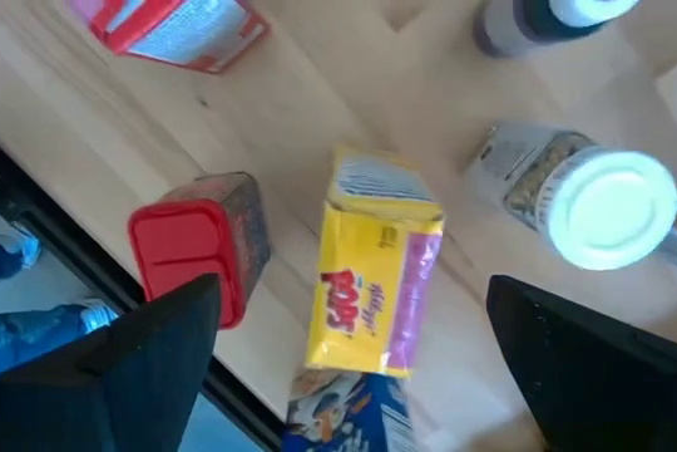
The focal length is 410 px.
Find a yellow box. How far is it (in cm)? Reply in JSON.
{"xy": [374, 271], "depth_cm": 13.8}
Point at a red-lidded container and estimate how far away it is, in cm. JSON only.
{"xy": [192, 245], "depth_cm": 18.8}
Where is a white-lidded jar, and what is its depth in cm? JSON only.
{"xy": [604, 206], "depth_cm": 14.5}
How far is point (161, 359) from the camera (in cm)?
7.4
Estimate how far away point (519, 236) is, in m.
0.261
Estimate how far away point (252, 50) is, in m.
0.239
